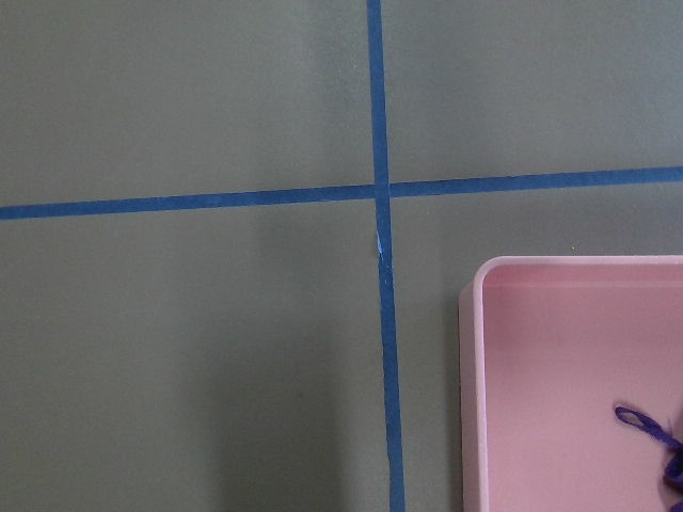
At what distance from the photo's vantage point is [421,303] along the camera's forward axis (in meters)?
0.338

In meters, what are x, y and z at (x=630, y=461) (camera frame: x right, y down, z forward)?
(0.185, 0.134, 0.317)

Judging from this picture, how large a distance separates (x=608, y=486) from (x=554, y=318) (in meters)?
0.112

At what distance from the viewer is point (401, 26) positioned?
35.6 centimetres

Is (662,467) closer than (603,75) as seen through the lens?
Yes

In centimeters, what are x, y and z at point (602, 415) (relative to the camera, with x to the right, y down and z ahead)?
(16.9, 10.5, 32.1)

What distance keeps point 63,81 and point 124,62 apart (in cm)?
4.9

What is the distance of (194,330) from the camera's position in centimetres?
34.8

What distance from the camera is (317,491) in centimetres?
33.2

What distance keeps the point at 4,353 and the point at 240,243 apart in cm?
19.0

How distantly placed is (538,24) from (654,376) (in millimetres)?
253

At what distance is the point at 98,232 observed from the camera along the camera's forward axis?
0.359 meters

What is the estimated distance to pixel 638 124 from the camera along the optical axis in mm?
338

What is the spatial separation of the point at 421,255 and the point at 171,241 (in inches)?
7.02

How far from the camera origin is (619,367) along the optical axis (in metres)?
0.323

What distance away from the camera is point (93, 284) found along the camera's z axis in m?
0.356

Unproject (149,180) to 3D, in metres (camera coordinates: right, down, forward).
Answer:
(-0.141, -0.054, 0.360)

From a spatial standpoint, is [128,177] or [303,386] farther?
[128,177]

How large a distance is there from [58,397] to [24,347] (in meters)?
0.045

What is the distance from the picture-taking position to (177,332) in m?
0.349
